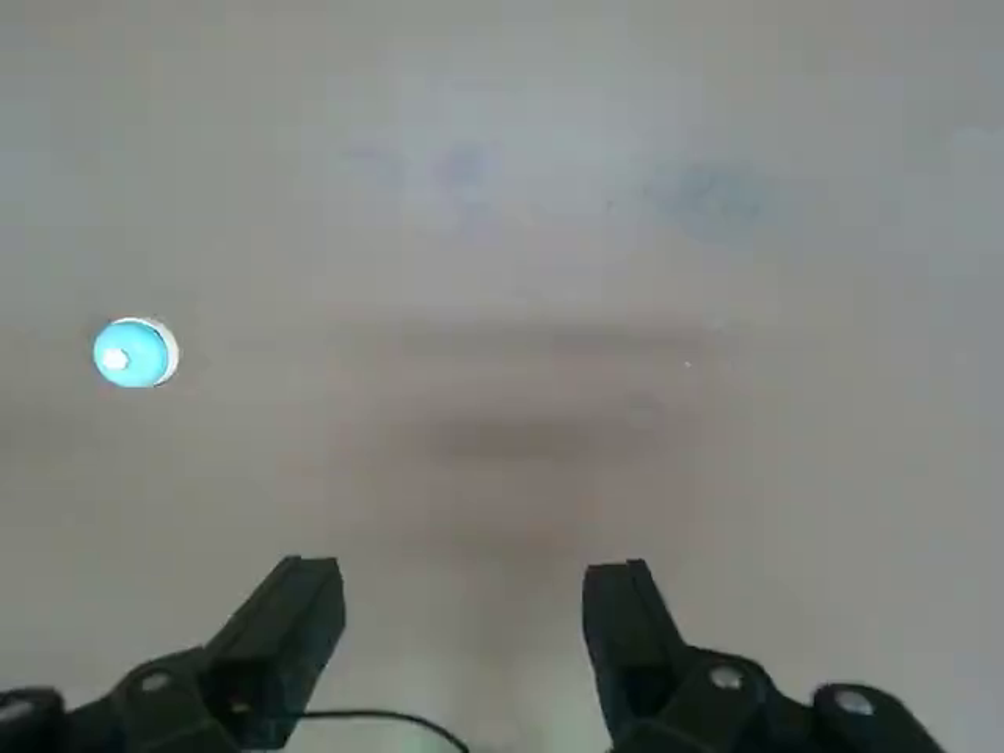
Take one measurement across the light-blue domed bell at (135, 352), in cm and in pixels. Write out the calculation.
Physical span ~ 6.0 cm
Edge pixels: (135, 317), (135, 386)
Span in the image = 386 - 317 = 69 px
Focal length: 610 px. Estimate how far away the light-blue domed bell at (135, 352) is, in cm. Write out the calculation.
Depth = focal length * physical span / span in the image = 610 * 6.0 / 69 = 53.0 cm
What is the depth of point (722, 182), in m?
0.505
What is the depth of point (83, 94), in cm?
49.1
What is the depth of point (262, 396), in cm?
55.6
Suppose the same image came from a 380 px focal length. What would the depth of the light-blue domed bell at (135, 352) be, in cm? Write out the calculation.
Depth = focal length * physical span / span in the image = 380 * 6.0 / 69 = 33.0 cm
